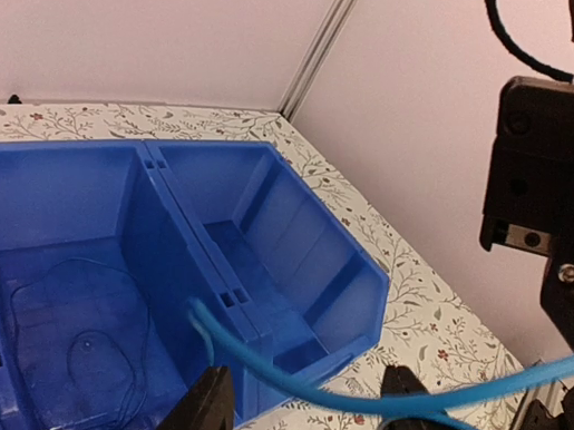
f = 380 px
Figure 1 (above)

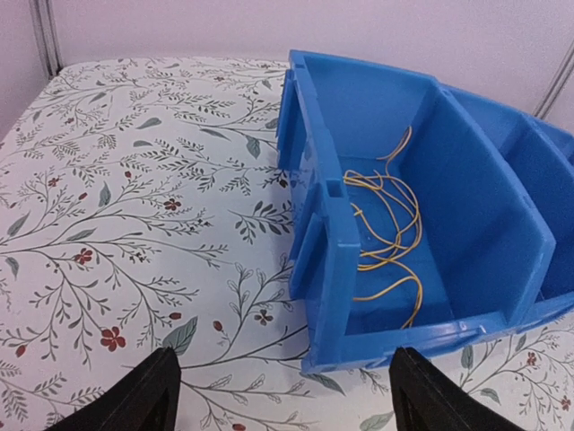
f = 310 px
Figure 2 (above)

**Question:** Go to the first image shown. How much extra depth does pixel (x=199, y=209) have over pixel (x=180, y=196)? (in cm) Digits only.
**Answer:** 13.0

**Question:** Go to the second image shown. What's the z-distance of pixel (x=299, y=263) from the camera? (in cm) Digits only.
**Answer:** 17.0

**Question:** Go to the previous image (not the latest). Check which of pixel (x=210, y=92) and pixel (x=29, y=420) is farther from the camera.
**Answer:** pixel (x=210, y=92)

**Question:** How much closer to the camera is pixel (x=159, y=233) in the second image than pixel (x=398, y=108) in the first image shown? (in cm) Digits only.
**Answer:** 42.8

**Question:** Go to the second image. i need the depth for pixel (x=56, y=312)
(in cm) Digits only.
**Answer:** 17.7

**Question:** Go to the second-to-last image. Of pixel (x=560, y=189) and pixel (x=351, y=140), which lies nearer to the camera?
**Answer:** pixel (x=560, y=189)

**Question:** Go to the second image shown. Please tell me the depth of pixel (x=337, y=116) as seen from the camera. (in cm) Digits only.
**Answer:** 28.9

